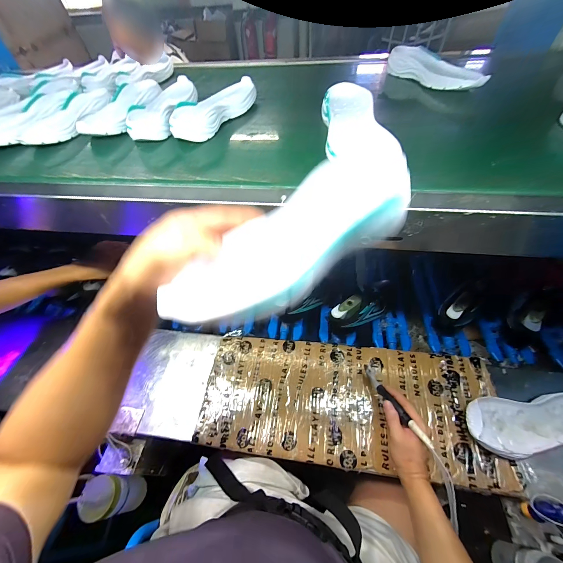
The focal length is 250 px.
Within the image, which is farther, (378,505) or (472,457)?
(378,505)

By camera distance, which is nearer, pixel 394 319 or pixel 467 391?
pixel 467 391

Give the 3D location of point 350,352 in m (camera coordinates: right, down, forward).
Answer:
(0.163, 0.167, 0.594)

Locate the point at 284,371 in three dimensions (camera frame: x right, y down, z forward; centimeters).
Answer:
(0.7, 20.8, 57.8)

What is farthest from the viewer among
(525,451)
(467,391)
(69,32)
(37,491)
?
(69,32)

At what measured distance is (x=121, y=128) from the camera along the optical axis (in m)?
0.513

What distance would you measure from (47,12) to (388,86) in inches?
77.47

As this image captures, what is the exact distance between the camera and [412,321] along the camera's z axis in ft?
2.505

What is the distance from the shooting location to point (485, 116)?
2.867 feet

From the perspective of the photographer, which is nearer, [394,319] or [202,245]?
[202,245]

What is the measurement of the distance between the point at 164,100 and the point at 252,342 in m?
0.606

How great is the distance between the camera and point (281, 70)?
2.335ft

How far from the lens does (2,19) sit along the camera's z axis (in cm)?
122.0

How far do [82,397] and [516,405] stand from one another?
719mm

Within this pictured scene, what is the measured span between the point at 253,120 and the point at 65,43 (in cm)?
190.4

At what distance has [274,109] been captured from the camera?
0.571 metres

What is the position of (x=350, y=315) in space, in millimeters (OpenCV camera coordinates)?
(169, 84, 614)

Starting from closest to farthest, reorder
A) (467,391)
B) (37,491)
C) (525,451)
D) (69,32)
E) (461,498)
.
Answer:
1. (37,491)
2. (525,451)
3. (467,391)
4. (461,498)
5. (69,32)

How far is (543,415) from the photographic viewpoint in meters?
0.487

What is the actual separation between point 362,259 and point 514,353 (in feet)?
1.449

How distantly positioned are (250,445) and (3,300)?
63.6cm

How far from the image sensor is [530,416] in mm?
490

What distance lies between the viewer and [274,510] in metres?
0.365
